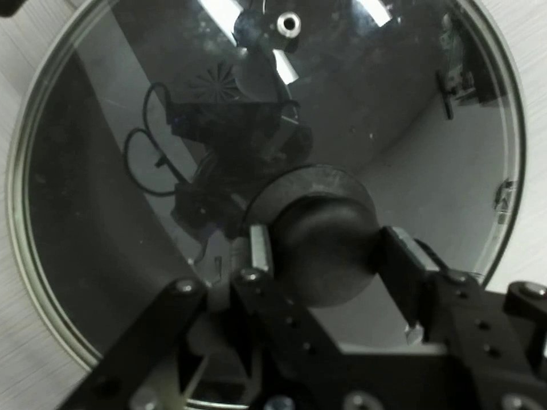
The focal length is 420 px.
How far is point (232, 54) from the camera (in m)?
0.197
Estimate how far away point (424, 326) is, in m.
0.134
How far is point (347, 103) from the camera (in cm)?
21.0
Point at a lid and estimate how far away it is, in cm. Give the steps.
Pixel: (199, 94)
Edges: (9, 200), (517, 91)
Size in pixels = √((517 − 9)² + (200 − 91)²) = 520 px
Physical size ≈ 25.7 cm
Depth = focal length × physical size / size in pixels = 420 × 25.7 / 520 = 20.8 cm
